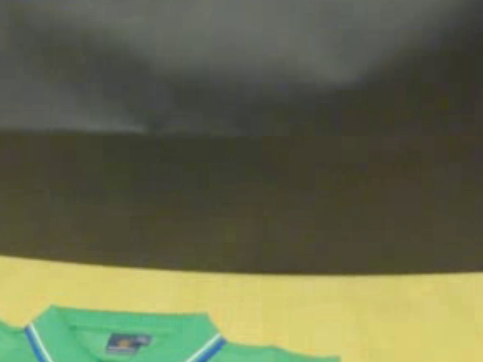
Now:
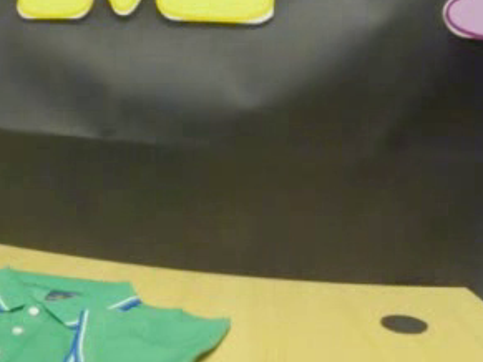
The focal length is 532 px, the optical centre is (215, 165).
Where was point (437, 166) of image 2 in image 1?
out of view
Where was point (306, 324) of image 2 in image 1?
[431, 355]
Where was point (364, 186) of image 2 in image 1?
[482, 171]
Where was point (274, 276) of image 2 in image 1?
[375, 279]
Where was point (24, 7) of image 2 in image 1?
out of view
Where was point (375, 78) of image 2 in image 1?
out of view
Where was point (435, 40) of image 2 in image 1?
out of view
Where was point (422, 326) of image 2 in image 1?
out of view
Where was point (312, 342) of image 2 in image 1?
out of view
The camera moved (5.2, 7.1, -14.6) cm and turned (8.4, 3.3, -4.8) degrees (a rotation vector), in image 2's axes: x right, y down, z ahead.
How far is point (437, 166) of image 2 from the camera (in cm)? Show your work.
In image 1: out of view, so can't triangulate
Depth by eye ≈ 62.6 cm
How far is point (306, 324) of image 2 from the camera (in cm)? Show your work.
In image 1: (431, 355)
Lens distortion: too large to triangulate
Depth by eye ≈ 53.6 cm
